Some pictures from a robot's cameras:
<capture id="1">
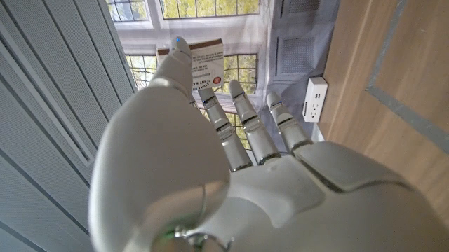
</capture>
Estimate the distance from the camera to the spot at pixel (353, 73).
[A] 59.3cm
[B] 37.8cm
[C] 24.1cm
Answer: [B] 37.8cm
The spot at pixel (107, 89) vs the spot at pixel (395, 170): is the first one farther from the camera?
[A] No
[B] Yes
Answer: [B] Yes
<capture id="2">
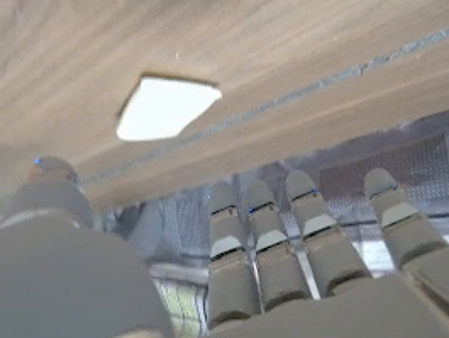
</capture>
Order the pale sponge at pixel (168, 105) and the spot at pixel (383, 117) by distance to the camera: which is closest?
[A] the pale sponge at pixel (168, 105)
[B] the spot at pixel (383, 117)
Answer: [A] the pale sponge at pixel (168, 105)
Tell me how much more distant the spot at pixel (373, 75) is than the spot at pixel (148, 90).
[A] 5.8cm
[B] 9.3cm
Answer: [A] 5.8cm
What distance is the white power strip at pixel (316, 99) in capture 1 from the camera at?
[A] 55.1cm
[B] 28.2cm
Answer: [A] 55.1cm
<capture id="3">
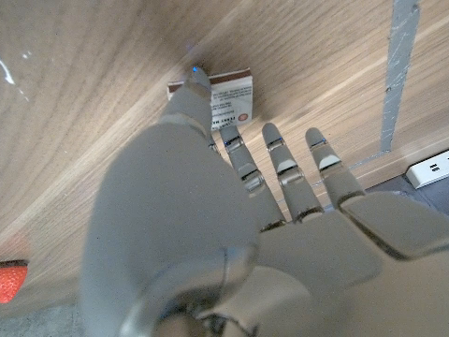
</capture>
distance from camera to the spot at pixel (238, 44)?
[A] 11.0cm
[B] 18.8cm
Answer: [A] 11.0cm
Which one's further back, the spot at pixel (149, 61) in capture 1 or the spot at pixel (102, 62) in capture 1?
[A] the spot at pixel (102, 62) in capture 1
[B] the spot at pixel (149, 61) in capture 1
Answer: [A] the spot at pixel (102, 62) in capture 1
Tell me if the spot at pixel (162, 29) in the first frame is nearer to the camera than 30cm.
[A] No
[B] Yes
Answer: [A] No
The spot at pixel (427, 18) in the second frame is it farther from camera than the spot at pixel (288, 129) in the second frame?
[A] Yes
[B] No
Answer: [B] No
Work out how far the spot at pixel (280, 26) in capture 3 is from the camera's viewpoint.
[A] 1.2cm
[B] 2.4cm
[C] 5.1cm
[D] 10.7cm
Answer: [D] 10.7cm
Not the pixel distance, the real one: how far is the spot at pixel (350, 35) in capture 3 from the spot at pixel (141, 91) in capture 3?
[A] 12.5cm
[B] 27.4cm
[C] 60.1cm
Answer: [A] 12.5cm
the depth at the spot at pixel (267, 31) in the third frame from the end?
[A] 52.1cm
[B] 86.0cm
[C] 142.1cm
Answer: [A] 52.1cm
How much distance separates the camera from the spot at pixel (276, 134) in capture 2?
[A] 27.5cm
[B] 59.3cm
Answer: [B] 59.3cm
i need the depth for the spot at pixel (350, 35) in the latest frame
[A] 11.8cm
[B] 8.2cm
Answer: [A] 11.8cm
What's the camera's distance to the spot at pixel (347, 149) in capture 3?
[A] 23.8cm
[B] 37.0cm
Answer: [A] 23.8cm
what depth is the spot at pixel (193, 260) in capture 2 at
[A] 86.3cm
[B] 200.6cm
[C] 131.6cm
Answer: [A] 86.3cm
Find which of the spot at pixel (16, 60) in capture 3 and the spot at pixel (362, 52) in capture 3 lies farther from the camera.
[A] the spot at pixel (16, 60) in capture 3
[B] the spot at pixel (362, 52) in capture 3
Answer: [B] the spot at pixel (362, 52) in capture 3
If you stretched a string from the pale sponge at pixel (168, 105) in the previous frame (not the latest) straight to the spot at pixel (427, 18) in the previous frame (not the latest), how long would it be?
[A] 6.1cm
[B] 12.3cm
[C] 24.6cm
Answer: [C] 24.6cm
